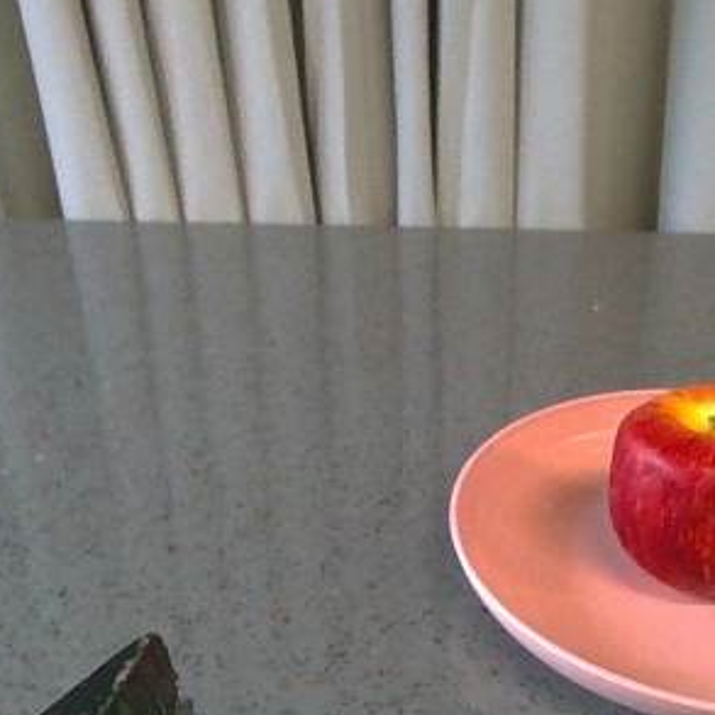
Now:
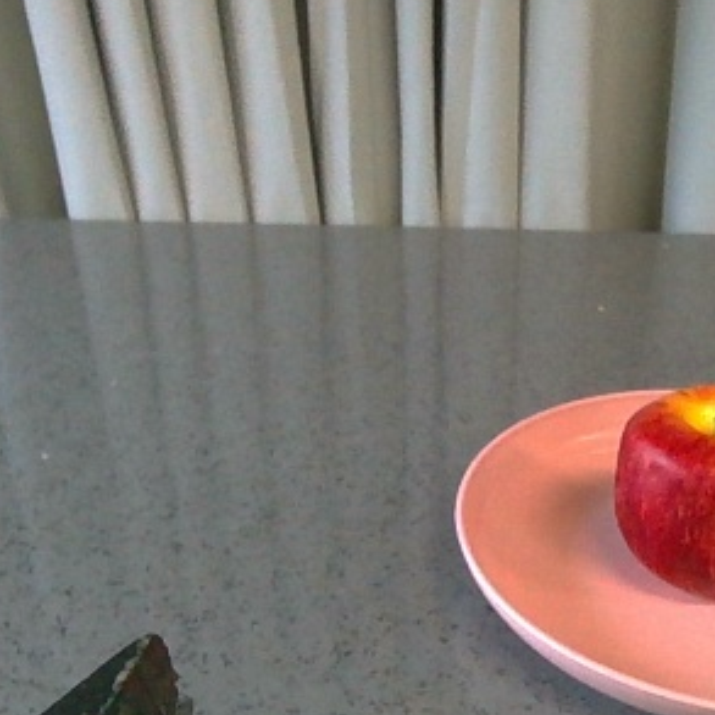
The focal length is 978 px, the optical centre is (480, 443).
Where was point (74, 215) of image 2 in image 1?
[70, 217]
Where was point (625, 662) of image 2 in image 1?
[620, 662]
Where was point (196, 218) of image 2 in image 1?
[192, 219]
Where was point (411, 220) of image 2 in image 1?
[407, 220]
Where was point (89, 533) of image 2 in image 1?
[83, 535]
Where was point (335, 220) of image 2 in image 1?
[331, 221]
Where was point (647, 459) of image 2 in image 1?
[641, 460]
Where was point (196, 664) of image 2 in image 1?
[189, 666]
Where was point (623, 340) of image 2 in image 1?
[619, 339]
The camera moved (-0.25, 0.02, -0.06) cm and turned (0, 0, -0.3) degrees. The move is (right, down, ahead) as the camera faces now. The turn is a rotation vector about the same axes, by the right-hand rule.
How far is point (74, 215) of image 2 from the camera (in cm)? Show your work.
Same point in image 1: (70, 217)
Lens distortion: small
Corrected for the turn = (70, 217) rotated by (0, 0, 0.3) degrees = (71, 215)
Shift in x = 71 - 74 = -3 px, too small to triangulate
Estimated depth ≈ 73.7 cm
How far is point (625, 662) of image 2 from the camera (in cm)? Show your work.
Same point in image 1: (620, 662)
Lens distortion: small
Corrected for the turn = (620, 662) rotated by (0, 0, 0.3) degrees = (619, 663)
Shift in x = 619 - 625 = -6 px, too small to triangulate
Estimated depth ≈ 30.8 cm
